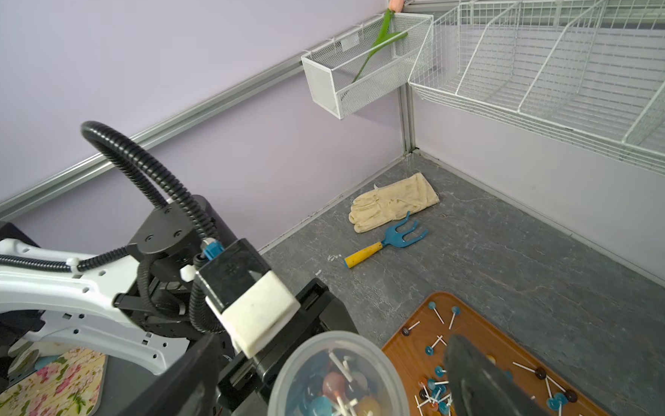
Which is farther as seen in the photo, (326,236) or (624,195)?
(326,236)

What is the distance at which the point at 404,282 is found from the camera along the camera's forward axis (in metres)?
0.567

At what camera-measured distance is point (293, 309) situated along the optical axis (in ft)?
0.440

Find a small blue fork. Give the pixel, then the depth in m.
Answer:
(389, 241), 0.643 m

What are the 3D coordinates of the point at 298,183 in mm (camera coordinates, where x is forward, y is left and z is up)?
(747, 100, 68)

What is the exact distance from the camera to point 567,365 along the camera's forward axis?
1.326ft

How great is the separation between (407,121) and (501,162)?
315mm

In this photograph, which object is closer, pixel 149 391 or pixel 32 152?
pixel 149 391

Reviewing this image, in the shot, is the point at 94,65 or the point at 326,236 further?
the point at 326,236

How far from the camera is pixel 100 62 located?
1.463 ft

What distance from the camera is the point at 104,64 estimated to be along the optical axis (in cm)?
45.0

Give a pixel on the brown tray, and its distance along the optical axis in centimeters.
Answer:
(483, 328), 46.5 centimeters

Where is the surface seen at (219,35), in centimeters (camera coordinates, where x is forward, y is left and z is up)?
(51.0, 22.8, 32.6)

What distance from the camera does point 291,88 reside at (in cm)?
62.3

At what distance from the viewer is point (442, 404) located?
1.329ft

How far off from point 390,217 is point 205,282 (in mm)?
606

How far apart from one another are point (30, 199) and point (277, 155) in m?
0.486

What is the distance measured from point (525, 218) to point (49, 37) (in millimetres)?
970

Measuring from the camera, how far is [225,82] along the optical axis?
55.0cm
